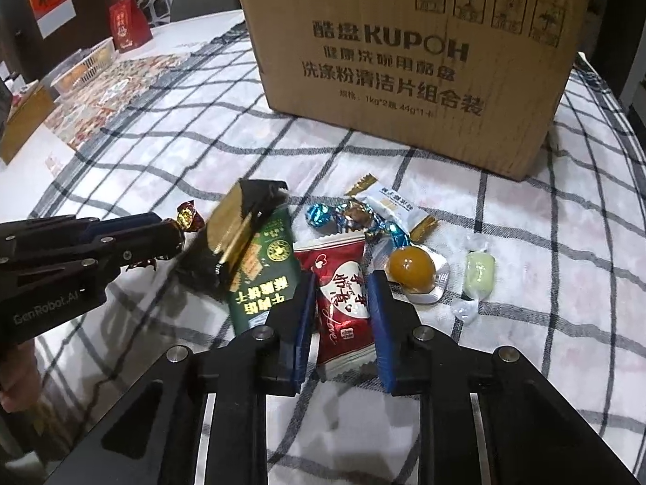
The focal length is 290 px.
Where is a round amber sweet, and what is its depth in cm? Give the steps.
Position in the image: (411, 267)
Opposite edges: (399, 283), (428, 254)
Span in pixels = √((428 - 399)² + (283 - 254)²) = 41 px
True span ≈ 2.2 cm
Depth = focal length × true span / span in pixels = 290 × 2.2 / 41 = 15.6 cm
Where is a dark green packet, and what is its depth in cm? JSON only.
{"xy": [268, 270], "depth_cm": 15.0}
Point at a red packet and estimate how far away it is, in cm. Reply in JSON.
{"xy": [346, 339], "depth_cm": 10.4}
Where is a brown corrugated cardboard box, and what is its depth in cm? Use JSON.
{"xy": [442, 49], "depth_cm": 14.1}
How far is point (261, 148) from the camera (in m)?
0.230
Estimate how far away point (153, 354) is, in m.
0.129
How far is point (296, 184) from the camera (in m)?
0.203
